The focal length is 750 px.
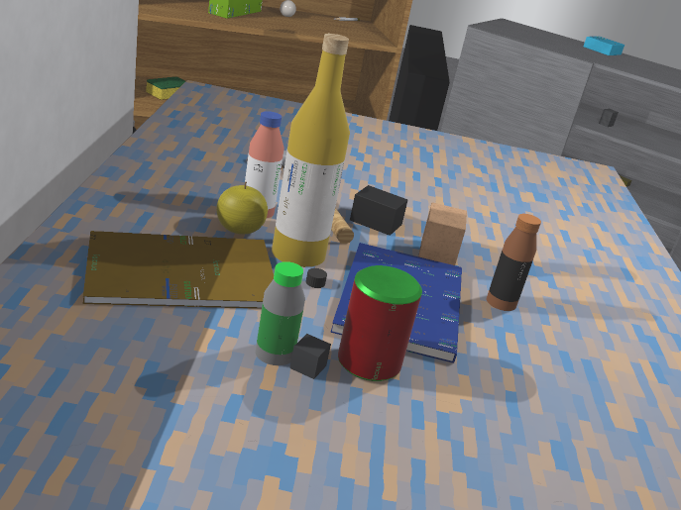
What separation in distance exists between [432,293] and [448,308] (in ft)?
0.12

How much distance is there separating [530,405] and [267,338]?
30.5 centimetres

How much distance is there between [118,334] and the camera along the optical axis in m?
0.82

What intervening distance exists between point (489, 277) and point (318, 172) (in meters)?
0.31

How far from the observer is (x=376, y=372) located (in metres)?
0.82

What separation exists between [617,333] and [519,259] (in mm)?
178

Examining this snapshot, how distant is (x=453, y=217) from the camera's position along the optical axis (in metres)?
1.09

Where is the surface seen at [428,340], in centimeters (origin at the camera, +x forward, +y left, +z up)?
(89.4, -10.5, -10.2)

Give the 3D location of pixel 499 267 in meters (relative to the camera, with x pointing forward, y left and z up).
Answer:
(1.002, -0.211, -0.017)

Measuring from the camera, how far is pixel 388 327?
0.79 m

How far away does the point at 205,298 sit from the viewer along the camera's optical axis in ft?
2.92

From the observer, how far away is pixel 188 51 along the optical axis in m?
2.14

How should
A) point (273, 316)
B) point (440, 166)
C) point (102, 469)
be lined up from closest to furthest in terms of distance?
1. point (102, 469)
2. point (273, 316)
3. point (440, 166)

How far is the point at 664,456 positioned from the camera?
2.644 feet

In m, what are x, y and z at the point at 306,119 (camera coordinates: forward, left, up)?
(0.935, 0.042, 0.168)

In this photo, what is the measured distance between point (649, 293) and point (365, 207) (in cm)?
45.1

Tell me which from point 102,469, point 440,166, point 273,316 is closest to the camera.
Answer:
point 102,469

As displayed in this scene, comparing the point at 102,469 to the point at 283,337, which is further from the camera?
the point at 283,337

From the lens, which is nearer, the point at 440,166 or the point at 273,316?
the point at 273,316

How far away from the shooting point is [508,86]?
200.1 centimetres

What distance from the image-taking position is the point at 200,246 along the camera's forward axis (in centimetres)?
99.9

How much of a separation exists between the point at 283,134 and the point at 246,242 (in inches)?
18.80
